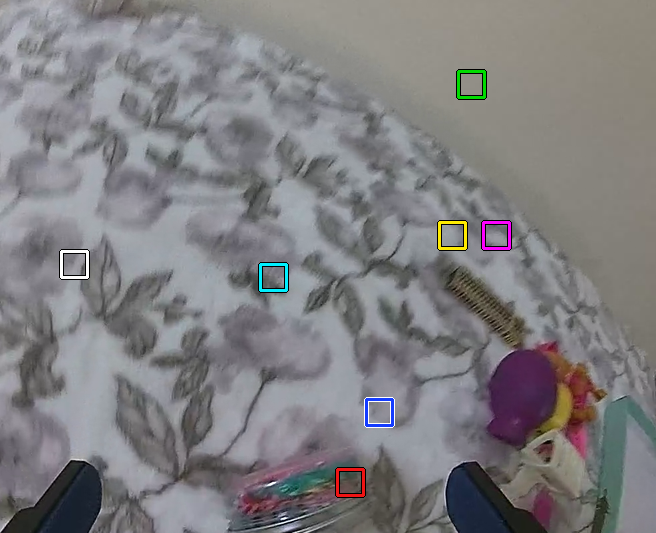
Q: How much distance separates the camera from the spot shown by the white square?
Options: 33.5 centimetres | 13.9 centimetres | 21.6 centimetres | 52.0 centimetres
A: 21.6 centimetres
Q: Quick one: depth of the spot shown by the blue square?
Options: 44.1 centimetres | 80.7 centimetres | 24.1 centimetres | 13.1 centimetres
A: 24.1 centimetres
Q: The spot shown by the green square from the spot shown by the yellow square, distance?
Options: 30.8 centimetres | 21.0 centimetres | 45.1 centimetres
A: 21.0 centimetres
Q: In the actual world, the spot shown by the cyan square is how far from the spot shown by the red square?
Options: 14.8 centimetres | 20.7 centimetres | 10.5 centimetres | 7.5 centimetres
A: 14.8 centimetres
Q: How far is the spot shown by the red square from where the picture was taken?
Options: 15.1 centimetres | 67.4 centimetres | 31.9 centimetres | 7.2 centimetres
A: 15.1 centimetres
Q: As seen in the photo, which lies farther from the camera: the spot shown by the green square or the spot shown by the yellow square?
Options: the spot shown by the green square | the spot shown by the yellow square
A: the spot shown by the green square
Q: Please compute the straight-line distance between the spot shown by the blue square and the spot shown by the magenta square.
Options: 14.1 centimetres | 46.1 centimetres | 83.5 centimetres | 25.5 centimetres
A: 25.5 centimetres
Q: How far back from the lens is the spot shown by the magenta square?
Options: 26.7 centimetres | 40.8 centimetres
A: 40.8 centimetres
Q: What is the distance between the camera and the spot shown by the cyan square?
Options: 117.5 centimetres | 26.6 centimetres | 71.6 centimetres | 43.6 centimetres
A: 26.6 centimetres
